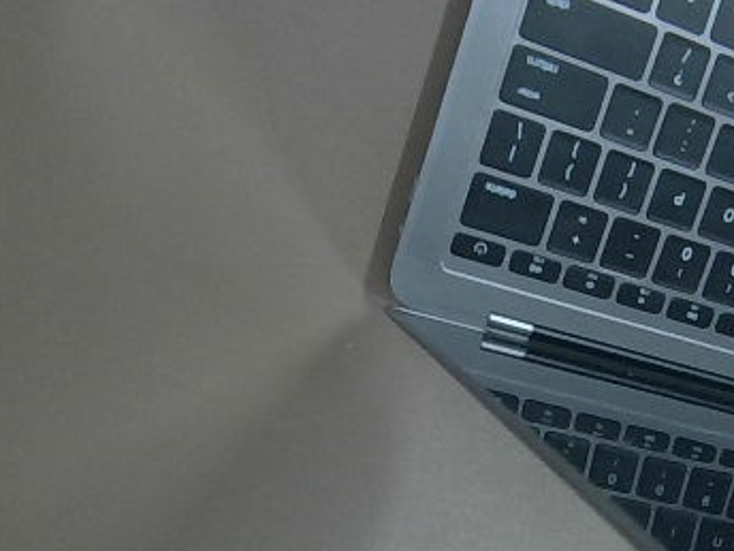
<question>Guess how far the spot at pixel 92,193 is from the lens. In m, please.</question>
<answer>0.284 meters</answer>
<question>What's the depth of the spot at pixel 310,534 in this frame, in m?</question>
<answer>0.316 meters</answer>
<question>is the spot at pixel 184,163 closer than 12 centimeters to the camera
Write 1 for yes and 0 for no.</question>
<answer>0</answer>
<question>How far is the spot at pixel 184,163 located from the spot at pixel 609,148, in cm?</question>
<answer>12.6 centimeters</answer>
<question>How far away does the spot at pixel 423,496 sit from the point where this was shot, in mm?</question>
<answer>321 millimeters</answer>
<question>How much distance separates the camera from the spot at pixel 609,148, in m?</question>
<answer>0.302 meters</answer>
